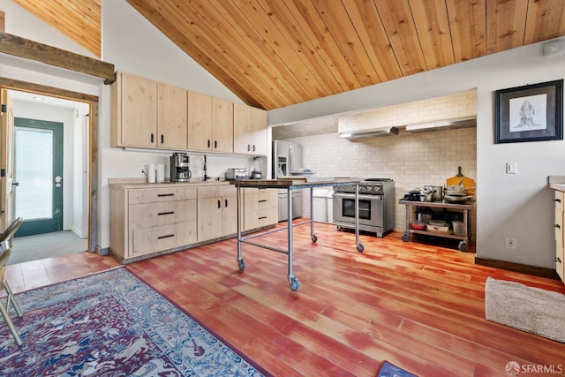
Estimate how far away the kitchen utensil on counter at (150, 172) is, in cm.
362.9
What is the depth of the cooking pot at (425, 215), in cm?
433.2
